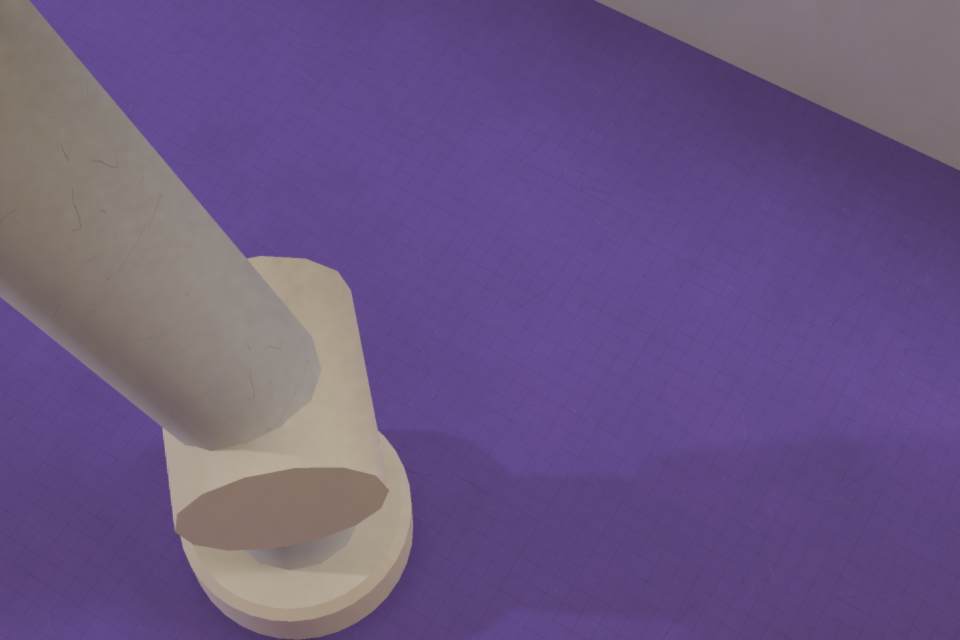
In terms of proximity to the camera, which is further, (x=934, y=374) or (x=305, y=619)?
(x=934, y=374)

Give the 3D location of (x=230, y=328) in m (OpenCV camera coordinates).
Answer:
(-0.072, 0.002, 0.429)

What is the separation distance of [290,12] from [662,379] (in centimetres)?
27.3

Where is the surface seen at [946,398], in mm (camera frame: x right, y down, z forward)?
(210, 35, 673)

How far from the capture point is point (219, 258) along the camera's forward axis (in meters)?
0.417

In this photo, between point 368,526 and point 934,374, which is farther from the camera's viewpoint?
point 934,374

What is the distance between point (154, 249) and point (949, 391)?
418 mm

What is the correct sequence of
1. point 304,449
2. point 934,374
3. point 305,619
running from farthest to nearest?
1. point 934,374
2. point 305,619
3. point 304,449

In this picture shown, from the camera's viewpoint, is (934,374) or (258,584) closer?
(258,584)

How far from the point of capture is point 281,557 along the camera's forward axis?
22.96 inches

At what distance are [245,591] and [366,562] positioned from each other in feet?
0.161

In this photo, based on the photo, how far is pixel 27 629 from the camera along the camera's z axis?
2.034 ft

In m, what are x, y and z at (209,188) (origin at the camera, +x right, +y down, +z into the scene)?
(-0.130, -0.063, 0.718)

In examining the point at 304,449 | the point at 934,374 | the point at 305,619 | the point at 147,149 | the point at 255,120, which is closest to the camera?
the point at 147,149

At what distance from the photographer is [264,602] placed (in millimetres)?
591

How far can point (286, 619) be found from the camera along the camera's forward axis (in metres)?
0.591

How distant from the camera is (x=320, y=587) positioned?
0.594 m

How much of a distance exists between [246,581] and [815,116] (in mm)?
362

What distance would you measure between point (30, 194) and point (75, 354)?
89 millimetres

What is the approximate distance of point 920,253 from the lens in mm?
707

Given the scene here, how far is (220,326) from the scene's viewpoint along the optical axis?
42.4 cm

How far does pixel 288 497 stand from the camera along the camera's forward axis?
0.494 metres

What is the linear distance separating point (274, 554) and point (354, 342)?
0.109 m
